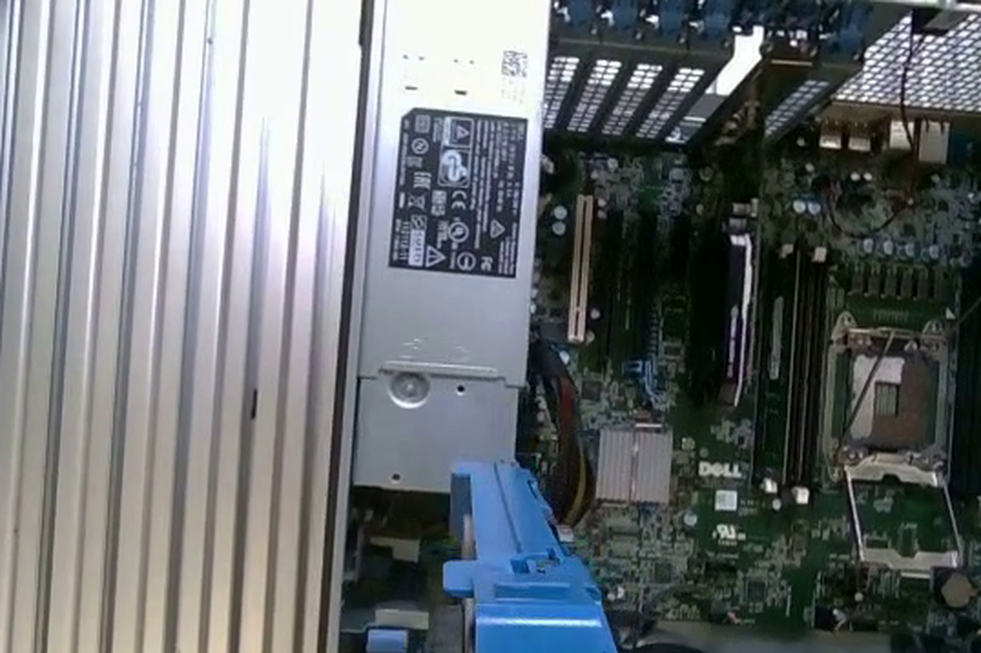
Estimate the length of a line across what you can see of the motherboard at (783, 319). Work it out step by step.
Physical size ≈ 29.4 cm
Endpoints: (772, 625), (790, 146)
Size in pixels = √((790 − 772)² + (625 − 146)²) = 479 px
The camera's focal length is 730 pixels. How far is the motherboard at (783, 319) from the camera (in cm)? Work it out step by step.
Depth = focal length × physical size / size in pixels = 730 × 29.4 / 479 = 44.8 cm
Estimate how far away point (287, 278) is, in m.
0.461
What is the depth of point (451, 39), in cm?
28.6
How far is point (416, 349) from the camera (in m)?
0.286
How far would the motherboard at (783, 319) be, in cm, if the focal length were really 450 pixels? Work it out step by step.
Depth = focal length × physical size / size in pixels = 450 × 29.4 / 479 = 27.6 cm
